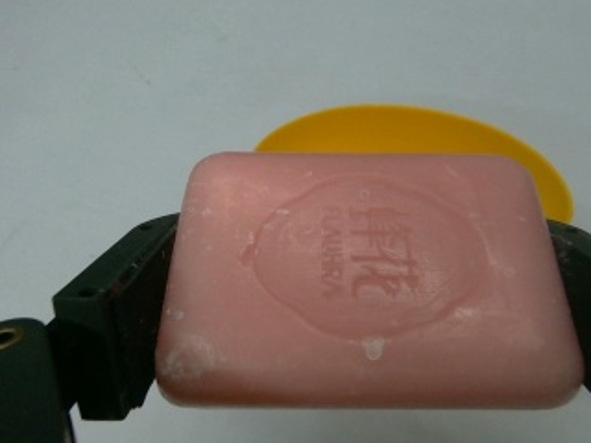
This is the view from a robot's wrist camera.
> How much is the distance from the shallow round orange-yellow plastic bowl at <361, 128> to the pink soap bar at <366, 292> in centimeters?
Around 12.9 cm.
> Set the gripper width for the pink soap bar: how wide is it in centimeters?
Around 4.8 cm across.
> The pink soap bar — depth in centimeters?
Its depth is about 7.1 cm.
